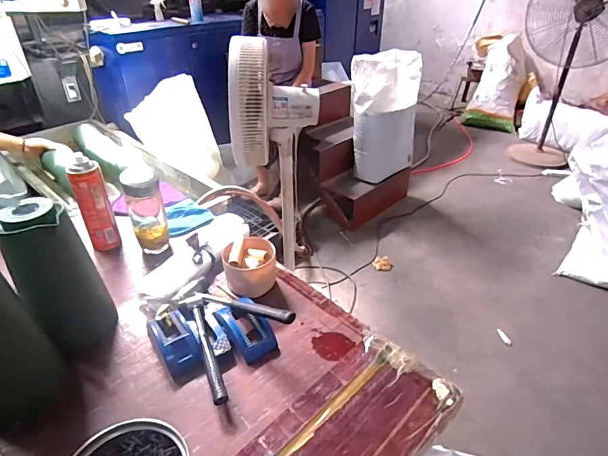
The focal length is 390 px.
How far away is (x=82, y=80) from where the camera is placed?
217.7 centimetres

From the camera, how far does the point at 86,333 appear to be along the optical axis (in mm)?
684

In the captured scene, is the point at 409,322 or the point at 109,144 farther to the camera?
the point at 109,144

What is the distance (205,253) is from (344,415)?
0.45 meters

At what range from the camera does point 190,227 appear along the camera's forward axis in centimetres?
101.1

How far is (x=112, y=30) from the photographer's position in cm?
205.6

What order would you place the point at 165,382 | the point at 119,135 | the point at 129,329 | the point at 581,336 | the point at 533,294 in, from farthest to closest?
the point at 119,135, the point at 533,294, the point at 581,336, the point at 129,329, the point at 165,382

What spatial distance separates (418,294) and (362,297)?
26.3cm

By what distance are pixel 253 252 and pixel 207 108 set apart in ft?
6.23

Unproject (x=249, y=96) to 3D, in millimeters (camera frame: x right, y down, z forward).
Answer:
(-151, -365, 1094)

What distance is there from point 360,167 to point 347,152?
0.416 ft

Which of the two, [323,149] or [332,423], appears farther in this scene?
[323,149]

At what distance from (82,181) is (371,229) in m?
1.66

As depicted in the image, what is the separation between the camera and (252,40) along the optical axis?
3.410 ft

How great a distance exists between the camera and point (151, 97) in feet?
6.34

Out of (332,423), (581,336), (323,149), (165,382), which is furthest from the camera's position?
(323,149)

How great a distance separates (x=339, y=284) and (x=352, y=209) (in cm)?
50.2

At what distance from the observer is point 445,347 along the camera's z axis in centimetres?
156.5

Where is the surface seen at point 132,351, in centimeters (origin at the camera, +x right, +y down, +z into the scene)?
(-30.1, 21.8, 69.2)

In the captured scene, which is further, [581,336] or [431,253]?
[431,253]

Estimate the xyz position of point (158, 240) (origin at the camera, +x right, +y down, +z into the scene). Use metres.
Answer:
(-0.335, 0.029, 0.906)

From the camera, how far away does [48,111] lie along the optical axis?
211.6 centimetres

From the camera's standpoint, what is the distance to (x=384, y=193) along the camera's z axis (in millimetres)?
2385
